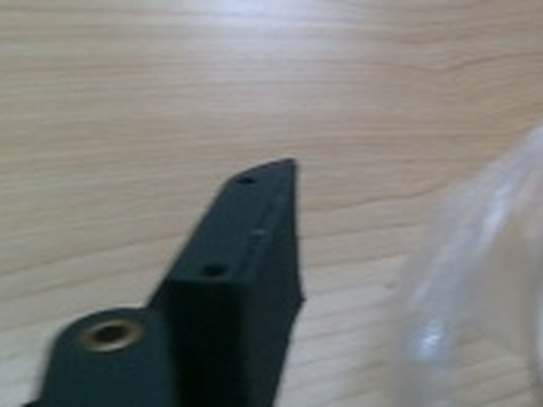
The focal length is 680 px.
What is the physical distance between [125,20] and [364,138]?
90 millimetres

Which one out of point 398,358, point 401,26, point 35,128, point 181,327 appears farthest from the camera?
point 401,26

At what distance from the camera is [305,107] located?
0.721 feet

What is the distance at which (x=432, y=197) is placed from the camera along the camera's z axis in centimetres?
20.3

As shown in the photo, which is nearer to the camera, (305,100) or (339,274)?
(339,274)

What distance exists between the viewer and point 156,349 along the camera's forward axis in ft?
0.23

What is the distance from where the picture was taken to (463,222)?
0.20 metres

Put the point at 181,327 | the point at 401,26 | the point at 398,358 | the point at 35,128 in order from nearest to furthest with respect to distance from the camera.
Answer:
the point at 181,327 → the point at 398,358 → the point at 35,128 → the point at 401,26

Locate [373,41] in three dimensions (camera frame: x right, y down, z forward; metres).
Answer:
(0.037, -0.059, 0.241)

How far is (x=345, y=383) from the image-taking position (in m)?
0.17

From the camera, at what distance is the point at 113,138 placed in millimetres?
206

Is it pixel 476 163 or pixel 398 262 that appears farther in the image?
pixel 476 163

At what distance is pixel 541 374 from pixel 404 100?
0.330ft

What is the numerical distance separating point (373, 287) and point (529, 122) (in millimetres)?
90

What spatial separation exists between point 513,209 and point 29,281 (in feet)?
0.45

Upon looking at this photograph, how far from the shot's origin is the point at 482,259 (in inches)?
7.55

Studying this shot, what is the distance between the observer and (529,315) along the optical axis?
0.18 metres

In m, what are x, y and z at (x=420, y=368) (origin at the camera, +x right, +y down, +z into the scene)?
(0.039, 0.043, 0.172)

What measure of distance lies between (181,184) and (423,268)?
0.238 ft

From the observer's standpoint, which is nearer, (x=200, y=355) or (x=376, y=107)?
(x=200, y=355)

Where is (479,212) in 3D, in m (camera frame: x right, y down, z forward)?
(0.064, 0.003, 0.201)

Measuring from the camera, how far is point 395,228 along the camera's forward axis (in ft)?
0.64

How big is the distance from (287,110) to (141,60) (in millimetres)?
49
